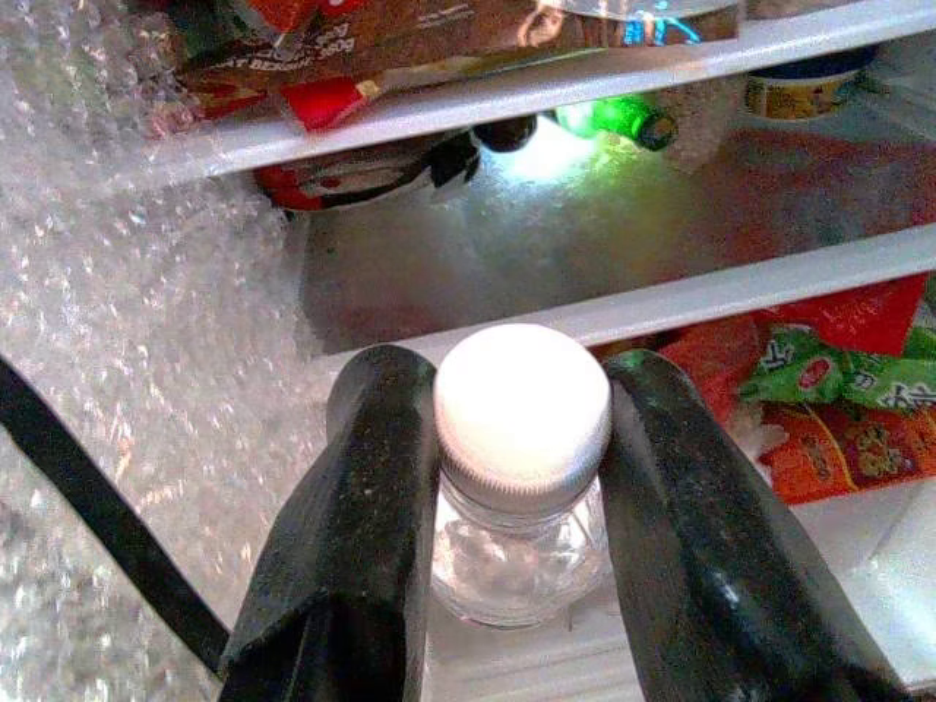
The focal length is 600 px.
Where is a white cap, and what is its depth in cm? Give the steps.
Pixel: (521, 391)
Opposite edges: (522, 325), (522, 514)
Span in pixels = 514 − 325 = 189 px
Real span ≈ 2.9 cm
Distance = focal length × real span ÷ span in pixels = 600 × 2.9 ÷ 189 = 9.2 cm
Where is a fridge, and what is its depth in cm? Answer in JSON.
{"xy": [186, 321], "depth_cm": 15.8}
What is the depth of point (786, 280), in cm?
31.9
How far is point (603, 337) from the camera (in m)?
0.314
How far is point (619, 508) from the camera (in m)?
0.080
